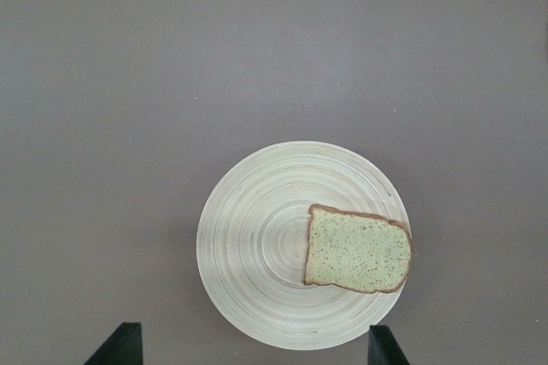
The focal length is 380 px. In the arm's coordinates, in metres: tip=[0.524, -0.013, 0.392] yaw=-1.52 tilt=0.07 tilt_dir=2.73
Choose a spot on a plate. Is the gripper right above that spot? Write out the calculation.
Plate: pixel (254, 217)
Spot straight below the gripper: (282, 190)
Gap right in the picture: about -0.041 m
Gap up in the picture: about -0.038 m
Picture right, in the arm's axes = (cos(yaw), sin(yaw)) = (cos(-1.52), sin(-1.52)) = (0.051, -0.999)
Picture up, in the arm's axes = (-sin(yaw), cos(yaw)) = (0.999, 0.051)
Move = gap right * picture right + gap up * picture up = -0.041 * (0.051, -0.999) + (-0.038) * (0.999, 0.051) = (-0.040, 0.039) m
Target = tip + move = (0.524, -0.013) + (-0.040, 0.039) = (0.484, 0.026) m
Length of the move = sqrt((-0.040)^2 + 0.039^2) = 0.056 m
Lined up (within 0.02 m)? 0.056 >= 0.02, so no
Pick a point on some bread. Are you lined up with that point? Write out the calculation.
Bread: pixel (360, 251)
Spot straight below the gripper: (282, 190)
Gap right in the picture: about 0.104 m
Gap up in the picture: about -0.081 m
Picture right, in the arm's axes = (cos(yaw), sin(yaw)) = (cos(-1.52), sin(-1.52)) = (0.051, -0.999)
Picture up, in the arm's axes = (-sin(yaw), cos(yaw)) = (0.999, 0.051)
Move = gap right * picture right + gap up * picture up = 0.104 * (0.051, -0.999) + (-0.081) * (0.999, 0.051) = (-0.076, -0.108) m
Target = tip + move = (0.524, -0.013) + (-0.076, -0.108) = (0.448, -0.121) m
Length of the move = sqrt((-0.076)^2 + (-0.108)^2) = 0.132 m
Lined up (within 0.02 m)? 0.132 >= 0.02, so no
